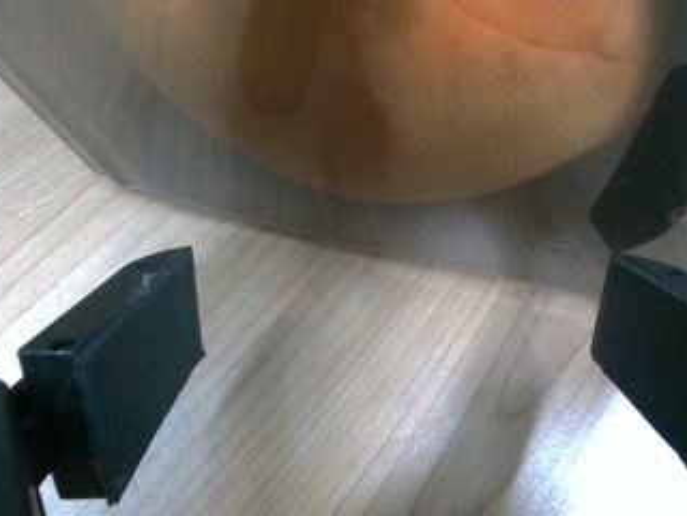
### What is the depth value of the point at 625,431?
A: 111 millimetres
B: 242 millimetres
A

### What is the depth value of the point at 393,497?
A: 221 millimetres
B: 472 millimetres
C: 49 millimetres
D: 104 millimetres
D

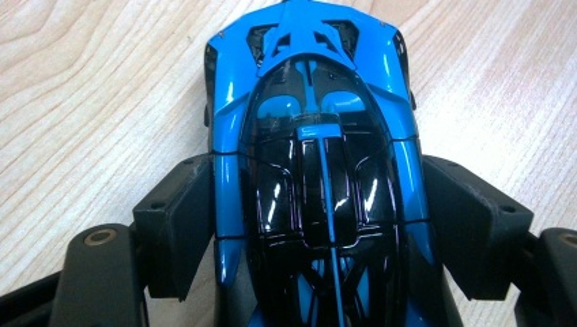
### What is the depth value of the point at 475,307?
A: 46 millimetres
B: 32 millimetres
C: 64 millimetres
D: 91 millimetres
D

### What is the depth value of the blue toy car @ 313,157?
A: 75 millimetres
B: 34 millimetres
A

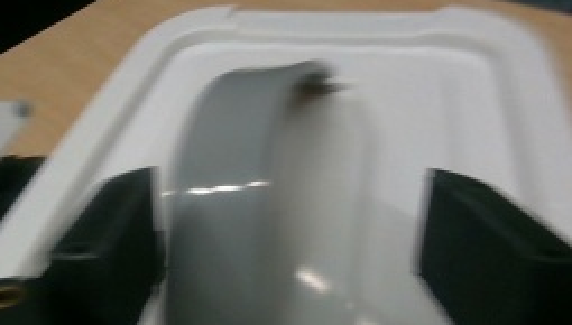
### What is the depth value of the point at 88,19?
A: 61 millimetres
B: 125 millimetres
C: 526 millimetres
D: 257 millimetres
C

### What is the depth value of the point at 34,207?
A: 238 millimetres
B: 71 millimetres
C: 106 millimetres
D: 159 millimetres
A

